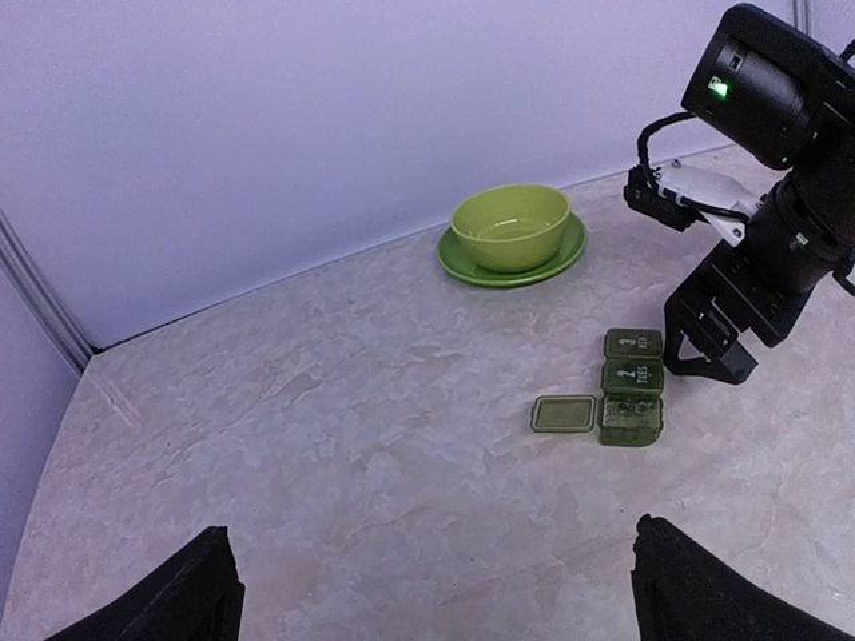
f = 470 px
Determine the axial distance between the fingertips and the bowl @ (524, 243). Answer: 31 cm.
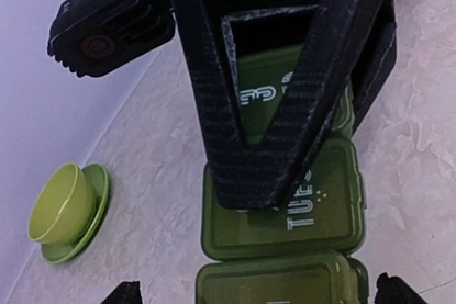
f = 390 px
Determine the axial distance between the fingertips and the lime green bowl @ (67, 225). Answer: 23 cm.
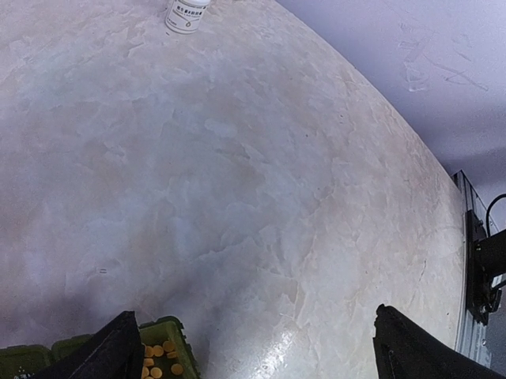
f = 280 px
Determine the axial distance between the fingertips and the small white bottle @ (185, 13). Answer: 20 cm.
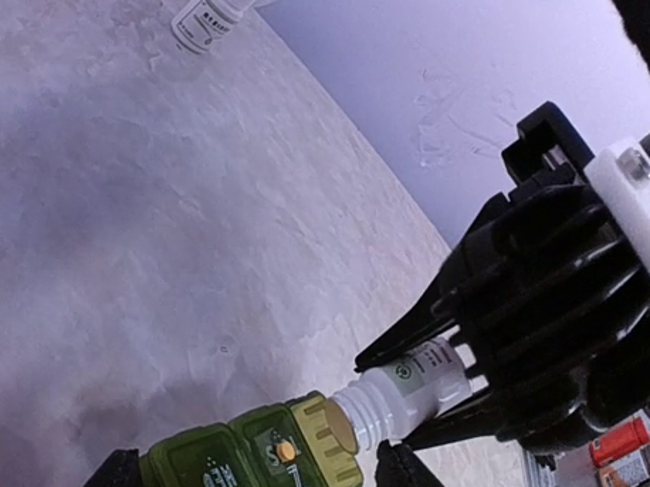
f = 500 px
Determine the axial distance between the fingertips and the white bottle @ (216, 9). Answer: 28 cm.
